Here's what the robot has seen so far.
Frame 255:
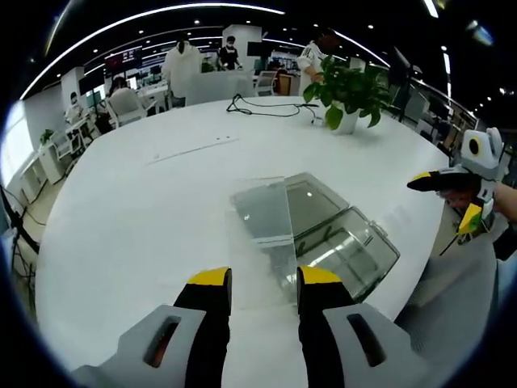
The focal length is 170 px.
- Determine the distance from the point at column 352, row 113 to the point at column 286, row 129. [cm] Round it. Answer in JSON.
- {"answer_cm": 26}
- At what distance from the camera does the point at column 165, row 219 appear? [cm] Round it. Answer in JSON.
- {"answer_cm": 26}
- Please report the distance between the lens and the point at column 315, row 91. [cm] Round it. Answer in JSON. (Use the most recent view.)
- {"answer_cm": 53}
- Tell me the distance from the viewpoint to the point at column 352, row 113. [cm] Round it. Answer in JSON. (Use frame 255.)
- {"answer_cm": 52}
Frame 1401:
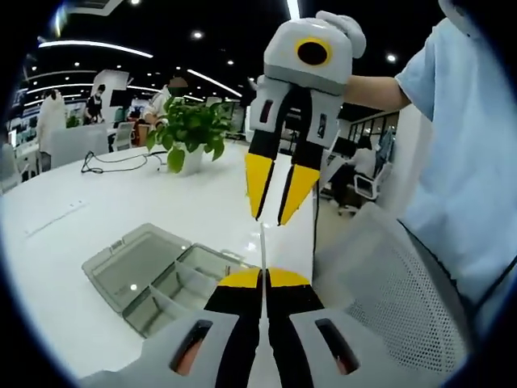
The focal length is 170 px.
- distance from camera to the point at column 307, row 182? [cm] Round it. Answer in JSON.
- {"answer_cm": 12}
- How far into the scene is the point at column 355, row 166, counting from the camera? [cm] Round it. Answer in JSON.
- {"answer_cm": 226}
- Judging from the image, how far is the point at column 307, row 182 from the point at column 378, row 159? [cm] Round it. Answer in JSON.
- {"answer_cm": 274}
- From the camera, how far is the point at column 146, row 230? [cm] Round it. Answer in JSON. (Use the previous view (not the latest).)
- {"answer_cm": 24}
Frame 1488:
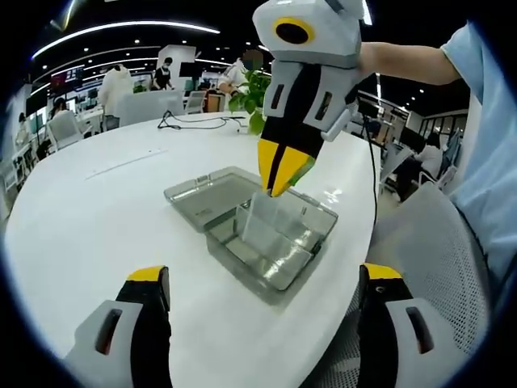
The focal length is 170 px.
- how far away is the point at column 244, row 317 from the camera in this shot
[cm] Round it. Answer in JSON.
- {"answer_cm": 14}
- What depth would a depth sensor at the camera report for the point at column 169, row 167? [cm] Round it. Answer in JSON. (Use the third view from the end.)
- {"answer_cm": 38}
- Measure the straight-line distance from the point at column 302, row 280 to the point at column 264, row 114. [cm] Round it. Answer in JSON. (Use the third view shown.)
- {"answer_cm": 19}
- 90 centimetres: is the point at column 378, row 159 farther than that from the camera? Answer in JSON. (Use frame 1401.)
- {"answer": true}
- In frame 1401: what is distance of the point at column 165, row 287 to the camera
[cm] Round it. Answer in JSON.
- {"answer_cm": 17}
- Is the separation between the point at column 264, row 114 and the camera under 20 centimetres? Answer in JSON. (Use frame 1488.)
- {"answer": true}
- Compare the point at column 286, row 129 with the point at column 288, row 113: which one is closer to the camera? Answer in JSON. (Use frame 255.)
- {"answer": "point at column 286, row 129"}
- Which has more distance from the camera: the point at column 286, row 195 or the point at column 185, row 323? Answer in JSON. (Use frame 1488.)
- {"answer": "point at column 286, row 195"}
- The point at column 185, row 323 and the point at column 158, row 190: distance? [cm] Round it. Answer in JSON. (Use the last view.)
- {"answer_cm": 25}
